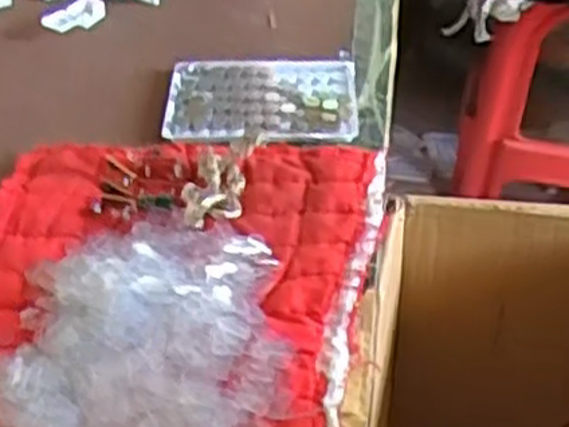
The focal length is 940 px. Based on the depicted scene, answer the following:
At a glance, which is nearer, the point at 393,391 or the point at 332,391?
the point at 332,391

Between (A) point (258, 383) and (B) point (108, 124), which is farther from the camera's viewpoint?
(B) point (108, 124)

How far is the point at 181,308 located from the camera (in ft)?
1.591

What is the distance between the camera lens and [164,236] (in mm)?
541

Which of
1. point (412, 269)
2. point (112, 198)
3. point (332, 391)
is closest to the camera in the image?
point (332, 391)

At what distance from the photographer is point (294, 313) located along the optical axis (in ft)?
1.617

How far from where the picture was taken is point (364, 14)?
744 millimetres

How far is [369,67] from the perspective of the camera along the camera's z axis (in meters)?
0.686

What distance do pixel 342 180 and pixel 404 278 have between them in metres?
0.398

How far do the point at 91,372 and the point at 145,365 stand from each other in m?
0.026

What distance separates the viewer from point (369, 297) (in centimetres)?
51.3

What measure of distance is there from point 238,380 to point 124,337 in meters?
0.062

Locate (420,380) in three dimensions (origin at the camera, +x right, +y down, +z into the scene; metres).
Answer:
(0.151, 0.186, 1.034)

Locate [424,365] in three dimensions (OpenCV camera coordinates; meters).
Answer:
(0.154, 0.168, 1.025)

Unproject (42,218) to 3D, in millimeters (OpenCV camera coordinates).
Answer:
(-142, 3, 550)

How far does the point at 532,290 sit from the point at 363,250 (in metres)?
0.469

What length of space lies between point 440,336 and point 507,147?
65.8cm

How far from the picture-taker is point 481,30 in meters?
1.419

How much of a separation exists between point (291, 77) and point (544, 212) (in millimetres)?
343

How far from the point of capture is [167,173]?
1.897 feet

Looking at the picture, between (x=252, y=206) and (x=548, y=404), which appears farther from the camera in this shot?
(x=548, y=404)

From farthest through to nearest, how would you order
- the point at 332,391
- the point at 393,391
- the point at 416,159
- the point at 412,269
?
the point at 416,159 → the point at 393,391 → the point at 412,269 → the point at 332,391

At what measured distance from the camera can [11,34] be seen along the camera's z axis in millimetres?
733
